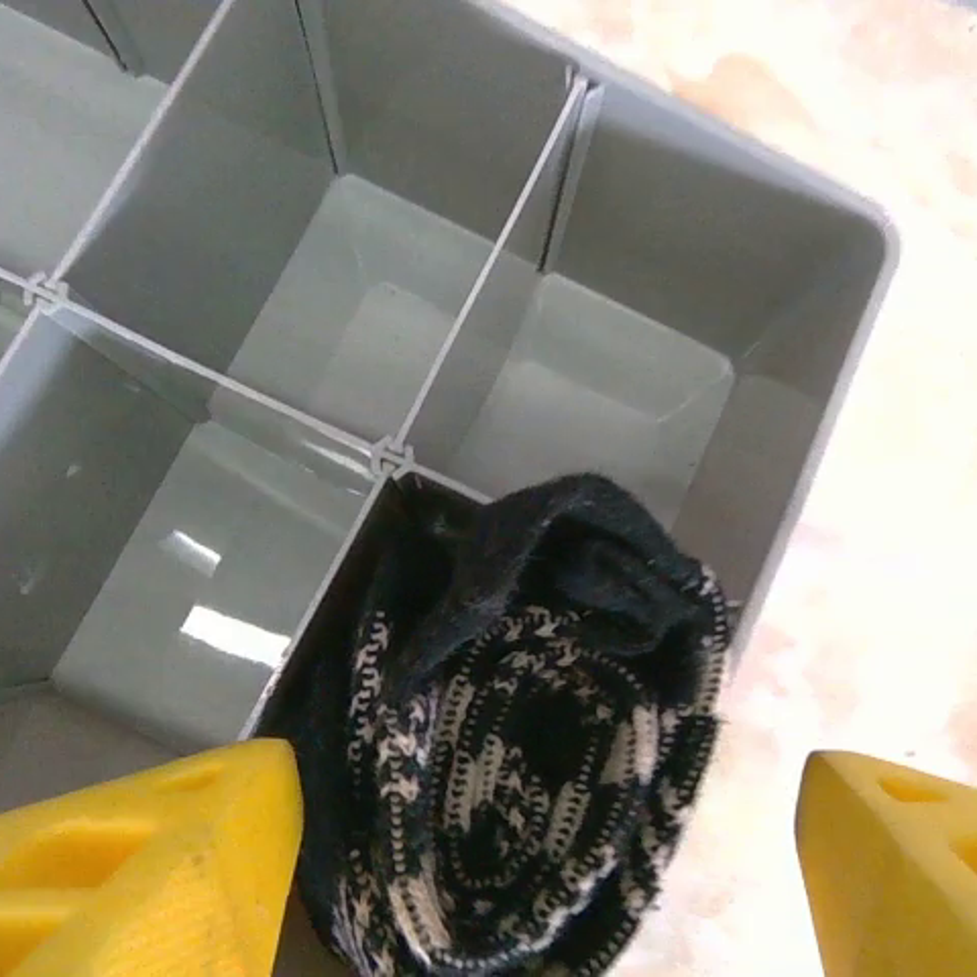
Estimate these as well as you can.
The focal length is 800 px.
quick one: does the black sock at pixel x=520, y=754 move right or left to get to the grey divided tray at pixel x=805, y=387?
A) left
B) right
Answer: B
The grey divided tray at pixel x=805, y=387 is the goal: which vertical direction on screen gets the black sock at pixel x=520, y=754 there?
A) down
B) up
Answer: B
